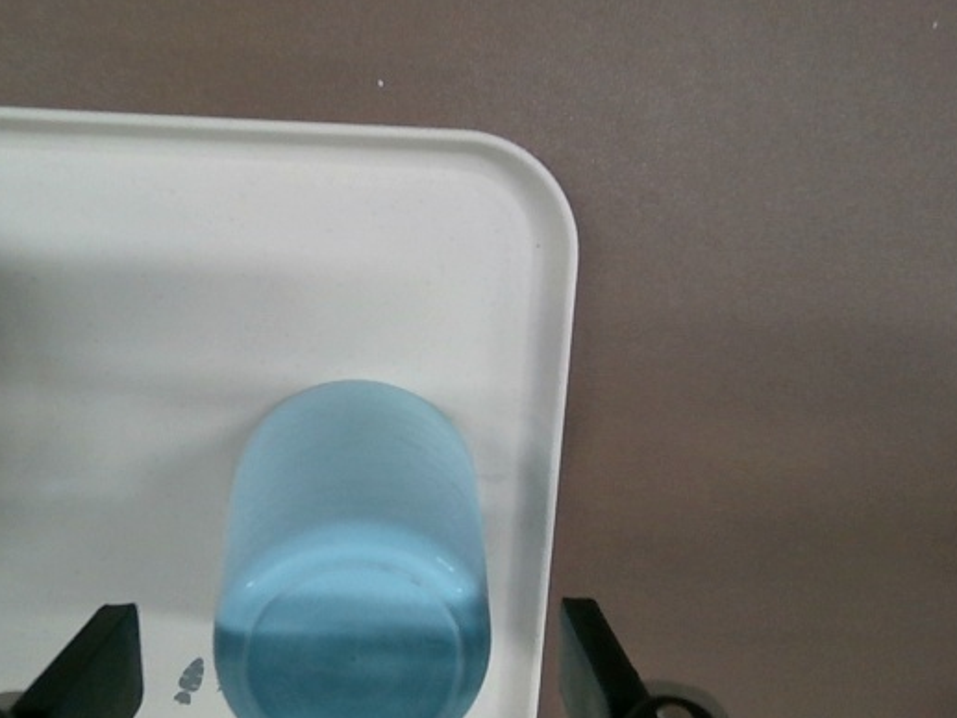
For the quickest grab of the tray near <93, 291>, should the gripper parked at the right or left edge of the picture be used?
left
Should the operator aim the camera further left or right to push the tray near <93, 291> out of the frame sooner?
right
